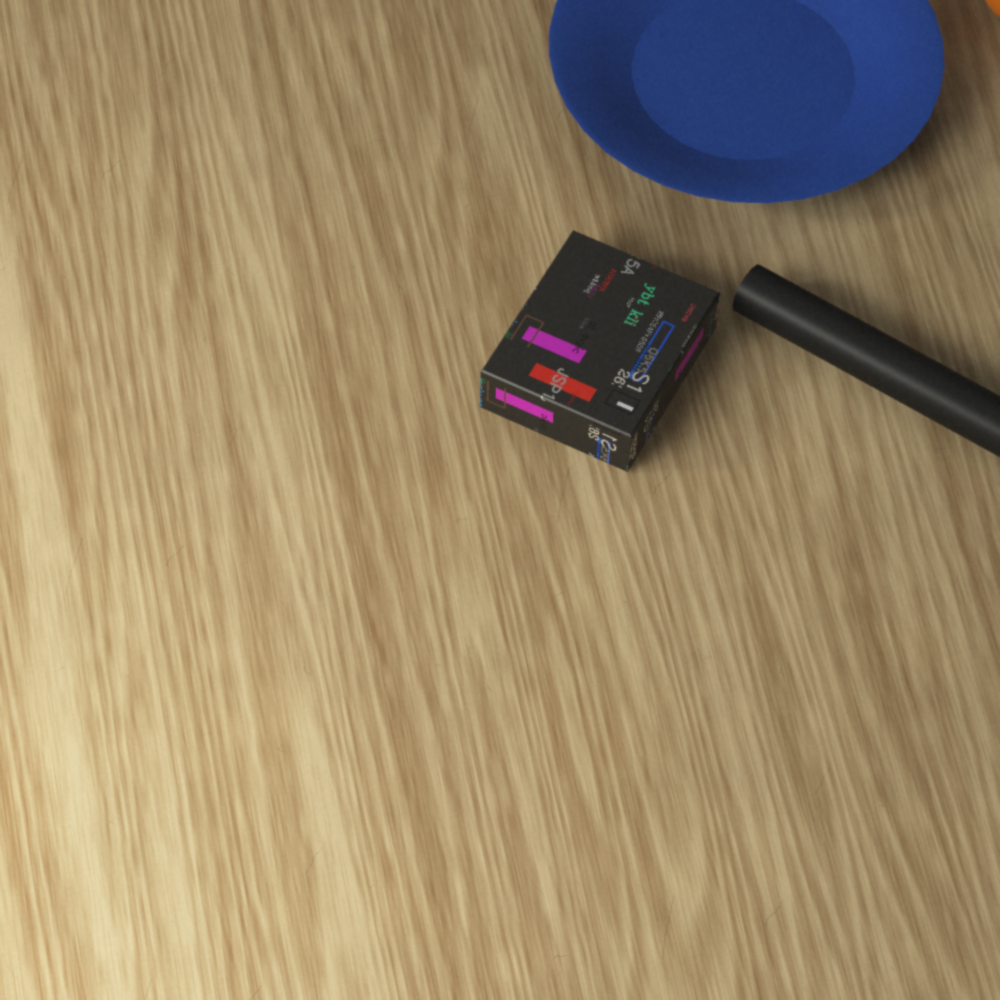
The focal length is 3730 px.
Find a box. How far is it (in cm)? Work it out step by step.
Pixel: (599, 350)
Edges: (546, 435), (651, 263)
Apparent size = √((651 - 546)² + (435 - 263)²) = 202 px
True size ≈ 9.7 cm
Distance = focal length × true size / apparent size = 3730 × 9.7 / 202 = 179.1 cm
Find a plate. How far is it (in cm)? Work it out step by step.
Pixel: (749, 89)
Edges: (564, 101), (935, 101)
Apparent size = 935 - 564 = 371 px
True size ≈ 17.9 cm
Distance = focal length × true size / apparent size = 3730 × 17.9 / 371 = 180.0 cm
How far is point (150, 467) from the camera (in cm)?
169.7
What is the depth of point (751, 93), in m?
1.823
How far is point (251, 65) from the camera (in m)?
1.831
